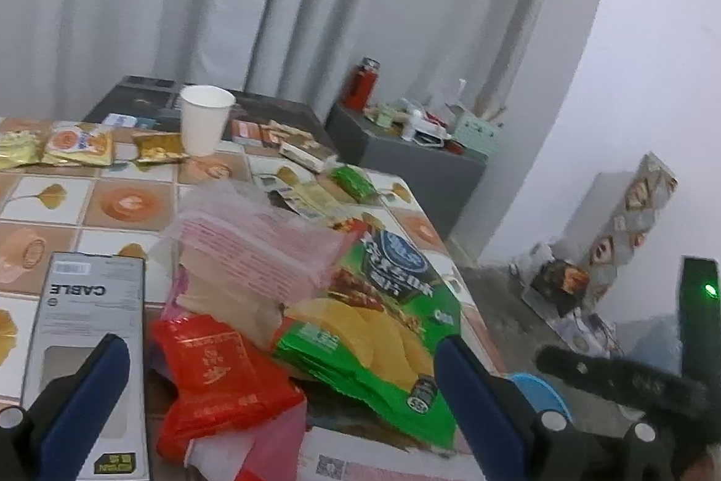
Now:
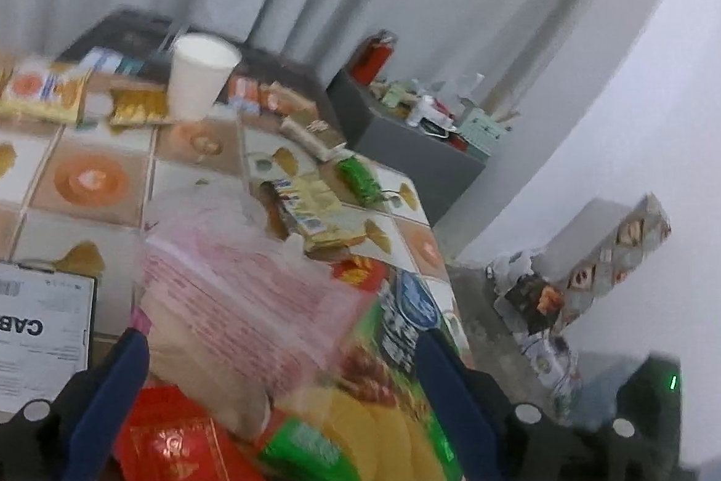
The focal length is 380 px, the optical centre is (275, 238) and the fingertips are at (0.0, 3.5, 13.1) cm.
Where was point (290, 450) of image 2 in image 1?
[299, 343]
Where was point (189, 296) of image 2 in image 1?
[213, 239]
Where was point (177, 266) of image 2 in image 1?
[201, 222]
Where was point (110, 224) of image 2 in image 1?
[150, 231]
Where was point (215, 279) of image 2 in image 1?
[230, 228]
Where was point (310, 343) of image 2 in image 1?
[305, 265]
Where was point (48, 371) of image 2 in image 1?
[113, 317]
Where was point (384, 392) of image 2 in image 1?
[371, 300]
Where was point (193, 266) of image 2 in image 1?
[213, 221]
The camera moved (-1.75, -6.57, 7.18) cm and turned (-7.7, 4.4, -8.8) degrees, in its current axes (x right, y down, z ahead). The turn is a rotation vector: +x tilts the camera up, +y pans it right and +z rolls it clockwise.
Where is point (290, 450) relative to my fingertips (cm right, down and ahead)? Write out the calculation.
In image 1: (299, 343)
Lens distortion: too large to triangulate
Depth by eye ~ 15.7 cm
Right of the camera ~ 0.7 cm
Down from the camera ~ 9.9 cm
From the fingertips = (right, down, depth) - fingertips = (0.7, 9.9, 15.7) - (0.0, 3.5, 13.1) = (0.7, 6.4, 2.6) cm
If I closed now, would that point be between the fingertips? no
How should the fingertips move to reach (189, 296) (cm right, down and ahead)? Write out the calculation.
In image 1: (213, 239)
Lens distortion: small
With the camera's turn undone = (213, 239) rotated by (7.7, -4.4, 8.8) degrees = (186, 175)
Shift in y = 175 - 296 = -121 px
Pixels from centre = 175 - 238 = -63 px
Depth = (focal length * move down - pixels from centre * move ahead) / shift = (380 * (-6.57) - (-63) * 7.18) / (-121) = (-2496.6 - (-452.34)) / (-121) = -2044.26 / (-121) = 16.9 cm
Right of the camera = (x - centre x) * depth / focal length = (189 - 275) * 16.9 / 380 = -3.8 cm
Down from the camera = (y - centre y) * depth / focal length = (296 - 238) * 16.9 / 380 = 2.6 cm
From the fingertips = (right, down, depth) - fingertips = (-3.8, 2.6, 16.9) - (0.0, 3.5, 13.1) = (-3.8, -0.9, 3.8) cm
If I closed now, would that point be between the fingertips? no
